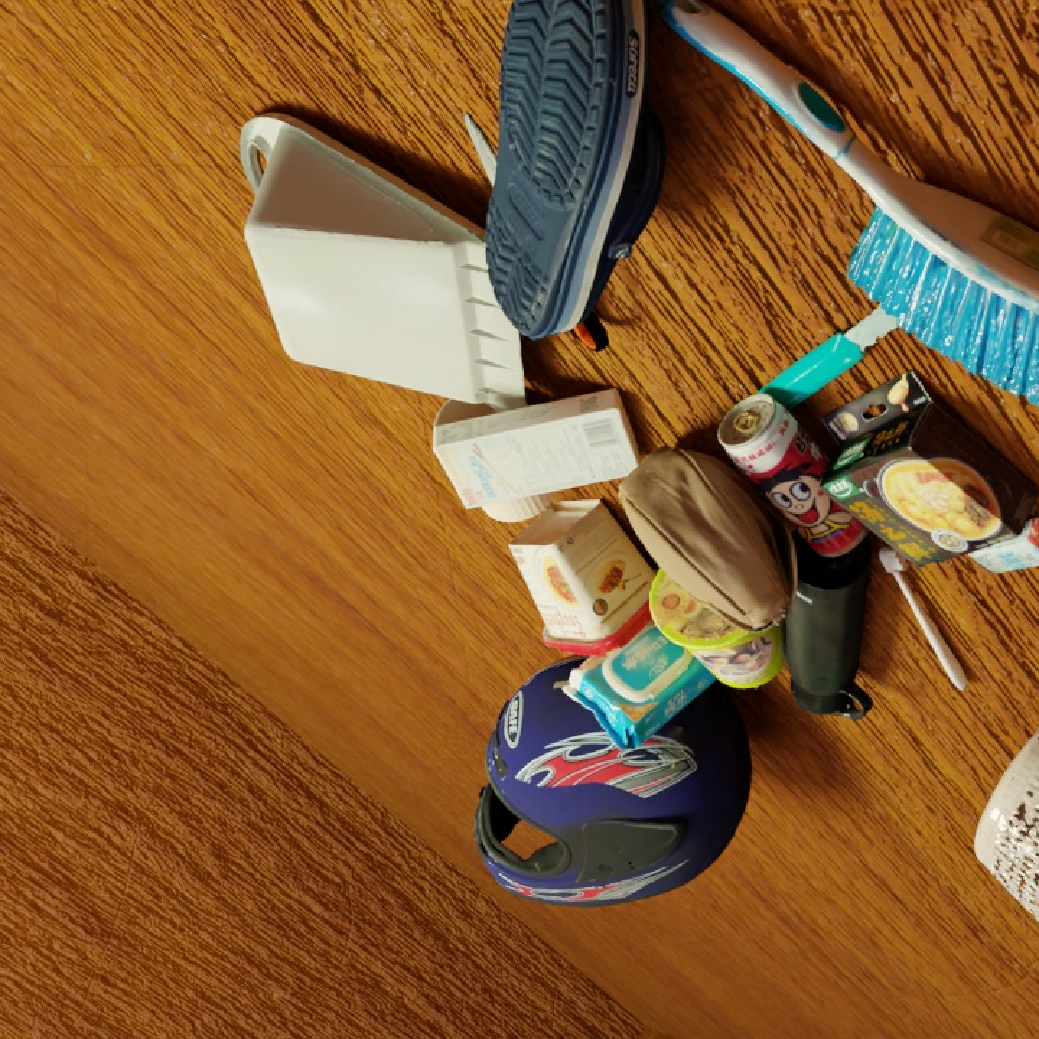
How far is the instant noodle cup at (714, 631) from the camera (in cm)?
118.6
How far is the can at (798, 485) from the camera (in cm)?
97.1
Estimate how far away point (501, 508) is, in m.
1.139
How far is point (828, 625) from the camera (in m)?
1.092
